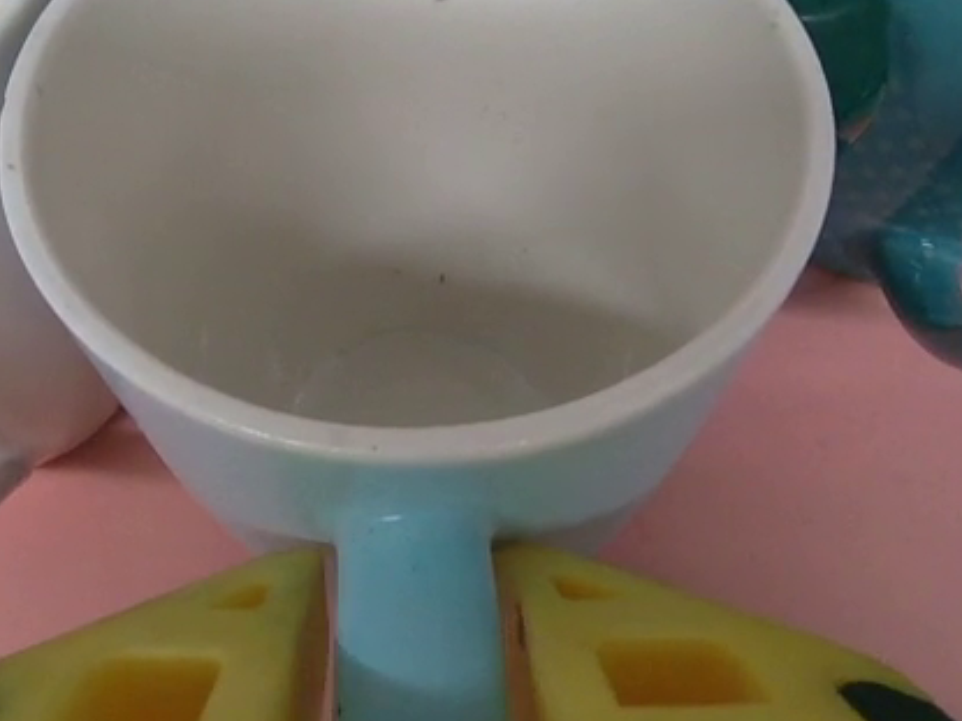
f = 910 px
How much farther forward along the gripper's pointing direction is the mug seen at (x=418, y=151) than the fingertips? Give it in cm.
about 6.2 cm
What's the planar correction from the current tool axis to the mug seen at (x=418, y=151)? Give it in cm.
right by 0.2 cm, up by 2.6 cm
